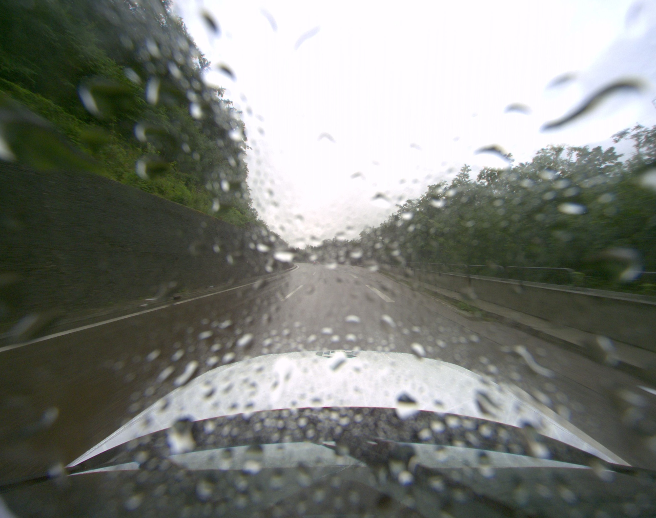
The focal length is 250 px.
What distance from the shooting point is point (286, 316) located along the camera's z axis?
656 centimetres

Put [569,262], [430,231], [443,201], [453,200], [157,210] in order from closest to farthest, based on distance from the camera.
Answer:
[569,262] < [157,210] < [430,231] < [453,200] < [443,201]

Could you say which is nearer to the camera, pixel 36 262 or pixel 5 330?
pixel 5 330

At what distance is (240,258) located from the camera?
70.3 ft

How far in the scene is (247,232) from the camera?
26057 millimetres

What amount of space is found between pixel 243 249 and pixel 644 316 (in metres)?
23.3

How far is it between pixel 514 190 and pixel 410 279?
14652mm

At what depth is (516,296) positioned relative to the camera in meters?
6.23

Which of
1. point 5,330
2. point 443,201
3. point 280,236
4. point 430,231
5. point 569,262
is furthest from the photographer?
point 280,236

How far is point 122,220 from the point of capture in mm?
9859

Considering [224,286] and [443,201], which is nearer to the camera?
[224,286]

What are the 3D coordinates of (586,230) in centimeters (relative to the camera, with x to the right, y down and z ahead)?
(1051, -111, 1016)

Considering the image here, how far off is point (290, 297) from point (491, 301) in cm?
708

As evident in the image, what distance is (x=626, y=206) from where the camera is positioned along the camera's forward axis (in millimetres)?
8241

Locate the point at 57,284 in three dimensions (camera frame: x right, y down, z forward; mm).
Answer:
(-7769, 746, 6923)

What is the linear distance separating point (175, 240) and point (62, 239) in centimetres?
570

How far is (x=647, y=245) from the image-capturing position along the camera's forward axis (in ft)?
23.5

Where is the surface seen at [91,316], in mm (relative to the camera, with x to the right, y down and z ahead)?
(-6739, 1622, 6877)

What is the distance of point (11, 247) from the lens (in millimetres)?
6130

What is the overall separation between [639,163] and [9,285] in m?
16.5

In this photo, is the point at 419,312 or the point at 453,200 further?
the point at 453,200

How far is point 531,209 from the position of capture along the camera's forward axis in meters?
16.1

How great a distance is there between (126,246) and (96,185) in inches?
95.5
